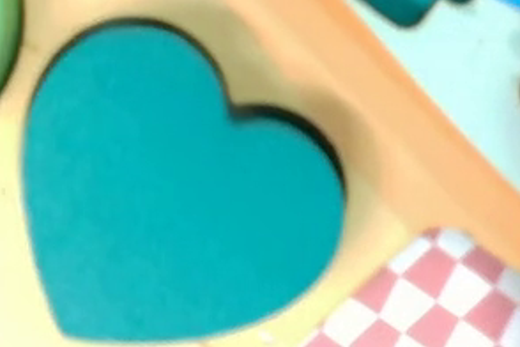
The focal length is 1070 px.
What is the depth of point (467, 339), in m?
0.126
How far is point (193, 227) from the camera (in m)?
0.115
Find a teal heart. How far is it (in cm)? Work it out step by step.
Pixel: (184, 213)
Edges: (23, 181), (340, 181)
Span in the image = 340 - 23 = 317 px
Actual span ~ 3.4 cm
Depth = focal length * actual span / span in the image = 1070 * 3.4 / 317 = 11.5 cm
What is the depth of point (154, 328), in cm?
12.0
